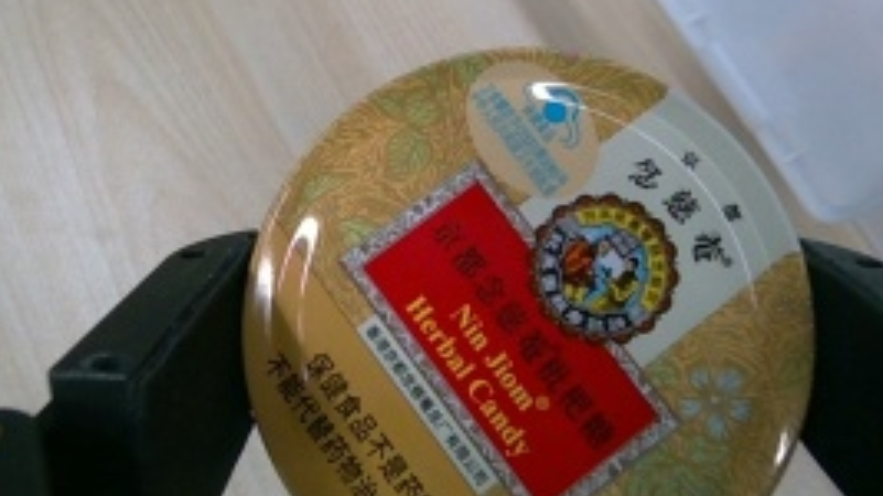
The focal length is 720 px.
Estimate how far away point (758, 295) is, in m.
0.074
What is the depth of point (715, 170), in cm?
7.5
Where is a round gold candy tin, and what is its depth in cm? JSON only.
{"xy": [530, 302], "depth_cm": 7.4}
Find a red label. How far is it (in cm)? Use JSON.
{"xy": [540, 385], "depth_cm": 7.3}
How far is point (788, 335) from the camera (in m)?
0.074
